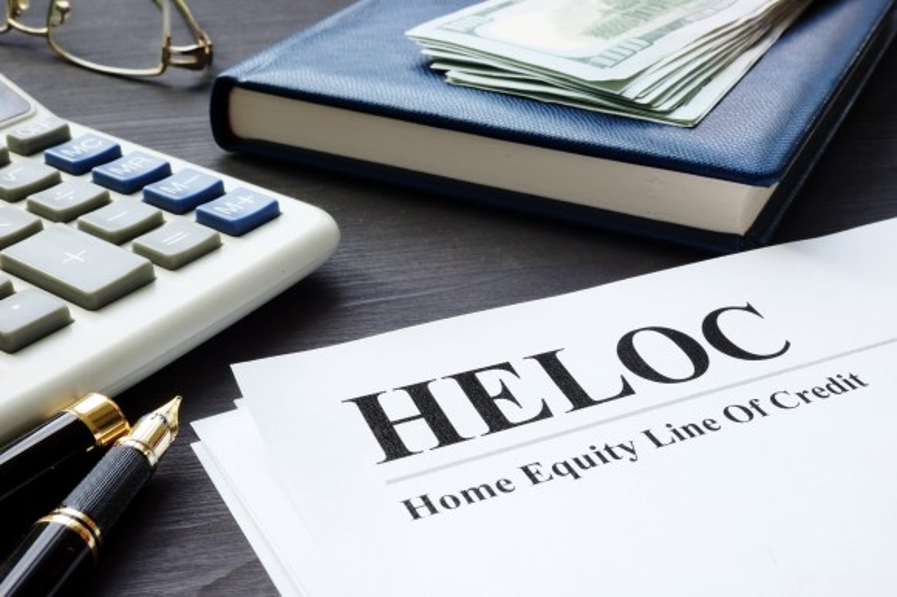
the gold pen nib located at (x=155, y=432) how wide
[m]
Answer: Probably around 0.009 m.
How wide must the gripper open to fit around the black pen barrel located at (x=110, y=486)? [m]
Answer: It's about 0.010 m across.
The pen cap located at (x=101, y=418) is how far from the camera? [m]
Answer: It's roughly 0.366 m from the lens.
